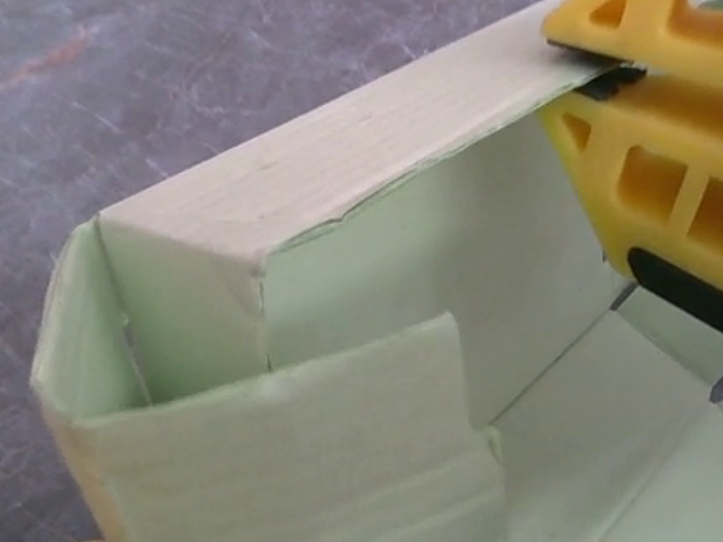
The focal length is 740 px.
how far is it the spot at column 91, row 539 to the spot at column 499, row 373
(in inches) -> 4.3
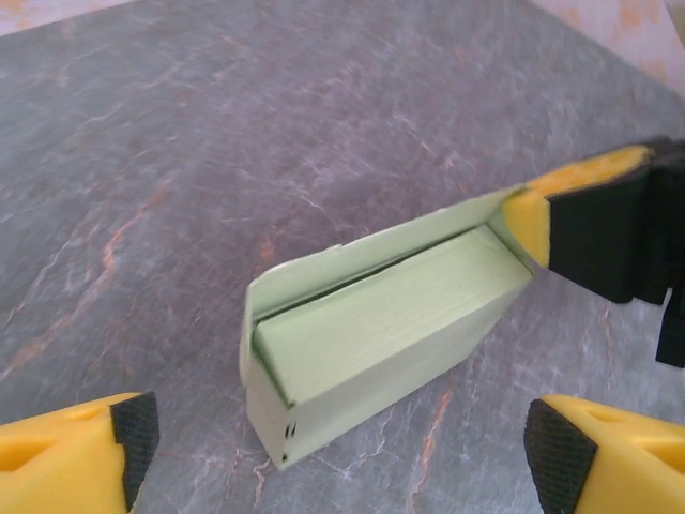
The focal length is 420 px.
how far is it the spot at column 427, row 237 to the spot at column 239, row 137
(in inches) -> 9.5
